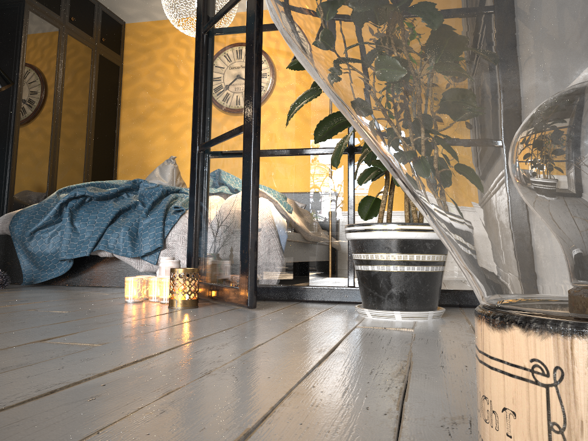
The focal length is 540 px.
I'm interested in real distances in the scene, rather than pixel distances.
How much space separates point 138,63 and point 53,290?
3.45m

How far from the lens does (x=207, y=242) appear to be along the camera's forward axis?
2.23m

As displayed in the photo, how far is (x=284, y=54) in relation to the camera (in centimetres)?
235

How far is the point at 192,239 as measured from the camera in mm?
2359

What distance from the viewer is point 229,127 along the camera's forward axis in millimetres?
2096

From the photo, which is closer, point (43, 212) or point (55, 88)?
point (43, 212)

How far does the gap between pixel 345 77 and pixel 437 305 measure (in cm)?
153

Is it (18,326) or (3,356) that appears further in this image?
(18,326)

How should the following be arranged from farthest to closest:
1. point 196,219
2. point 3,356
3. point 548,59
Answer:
point 196,219
point 3,356
point 548,59

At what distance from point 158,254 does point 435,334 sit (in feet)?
5.84

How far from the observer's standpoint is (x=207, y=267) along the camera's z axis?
2216 mm

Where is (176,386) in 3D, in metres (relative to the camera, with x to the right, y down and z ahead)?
(-0.17, 0.24, 0.81)

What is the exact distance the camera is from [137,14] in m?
5.59

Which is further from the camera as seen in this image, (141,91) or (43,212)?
(141,91)

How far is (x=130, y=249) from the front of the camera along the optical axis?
2852mm

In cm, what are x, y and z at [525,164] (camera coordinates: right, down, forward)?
(10, -2, 24)

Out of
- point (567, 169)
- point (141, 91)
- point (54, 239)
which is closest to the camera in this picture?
point (567, 169)

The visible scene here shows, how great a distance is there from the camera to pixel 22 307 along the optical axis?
1.90 metres

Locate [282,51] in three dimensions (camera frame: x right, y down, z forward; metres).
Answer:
(-0.05, -0.76, 2.35)

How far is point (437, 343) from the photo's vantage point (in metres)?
1.23

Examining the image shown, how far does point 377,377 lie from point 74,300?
1.67 metres

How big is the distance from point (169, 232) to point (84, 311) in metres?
1.04

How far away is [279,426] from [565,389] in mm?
426
